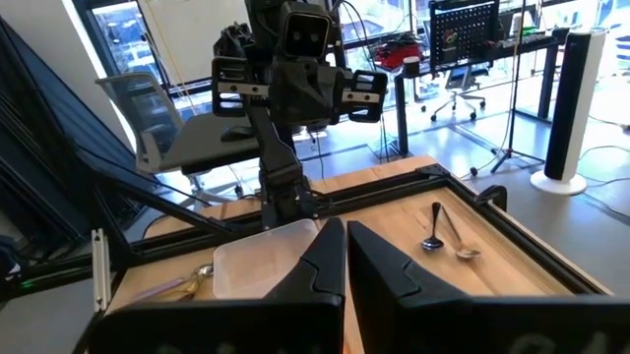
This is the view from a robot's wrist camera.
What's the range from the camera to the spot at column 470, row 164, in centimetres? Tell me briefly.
Along the camera's viewing axis, the spot at column 470, row 164 is 251 centimetres out.

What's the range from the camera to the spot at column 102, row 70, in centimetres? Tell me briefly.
Along the camera's viewing axis, the spot at column 102, row 70 is 298 centimetres out.

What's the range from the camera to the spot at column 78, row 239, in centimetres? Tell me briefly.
Along the camera's viewing axis, the spot at column 78, row 239 is 246 centimetres out.

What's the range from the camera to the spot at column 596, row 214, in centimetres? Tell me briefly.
Along the camera's viewing axis, the spot at column 596, row 214 is 177 centimetres out.

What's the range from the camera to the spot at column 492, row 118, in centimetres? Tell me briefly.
Along the camera's viewing axis, the spot at column 492, row 118 is 323 centimetres out.

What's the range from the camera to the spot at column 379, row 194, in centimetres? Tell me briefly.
Along the camera's viewing axis, the spot at column 379, row 194 is 74 centimetres out.

